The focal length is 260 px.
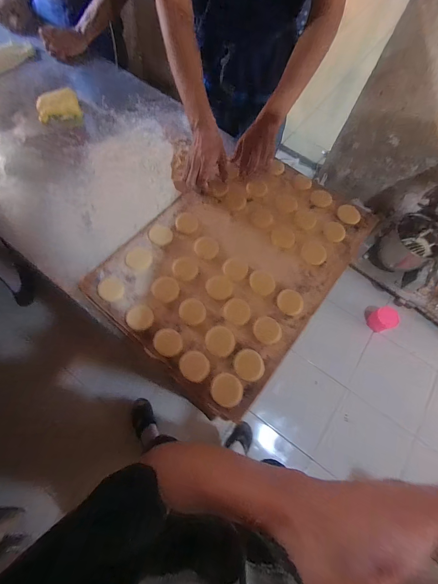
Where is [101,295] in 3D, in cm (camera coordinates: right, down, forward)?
(-24.1, 0.7, 54.4)

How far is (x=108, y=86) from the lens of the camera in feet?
2.64

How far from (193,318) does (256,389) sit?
18.2 centimetres

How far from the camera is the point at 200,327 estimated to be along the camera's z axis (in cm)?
53.1

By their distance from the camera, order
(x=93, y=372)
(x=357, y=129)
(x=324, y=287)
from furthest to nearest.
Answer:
(x=357, y=129), (x=93, y=372), (x=324, y=287)

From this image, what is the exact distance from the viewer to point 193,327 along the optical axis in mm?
531

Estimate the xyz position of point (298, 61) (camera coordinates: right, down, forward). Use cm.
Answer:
(19.7, -57.4, 65.6)

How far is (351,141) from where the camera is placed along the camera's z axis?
5.352 ft

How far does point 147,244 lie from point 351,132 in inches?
64.78

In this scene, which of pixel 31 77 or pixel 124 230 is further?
pixel 31 77

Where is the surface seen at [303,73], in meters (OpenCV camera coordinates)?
(0.209, -0.542, 0.653)

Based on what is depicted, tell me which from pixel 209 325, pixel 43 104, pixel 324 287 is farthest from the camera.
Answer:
pixel 43 104

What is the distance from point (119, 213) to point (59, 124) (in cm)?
36.5

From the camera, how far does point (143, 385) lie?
131.4 centimetres

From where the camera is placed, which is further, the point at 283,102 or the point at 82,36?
the point at 82,36

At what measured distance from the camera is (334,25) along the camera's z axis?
605mm

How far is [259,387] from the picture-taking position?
491 mm

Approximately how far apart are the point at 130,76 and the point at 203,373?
0.91 metres

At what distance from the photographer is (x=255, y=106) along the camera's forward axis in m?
0.82

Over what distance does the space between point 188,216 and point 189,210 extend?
1.9 cm

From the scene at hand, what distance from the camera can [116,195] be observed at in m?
0.66

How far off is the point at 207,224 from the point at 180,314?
0.765 feet
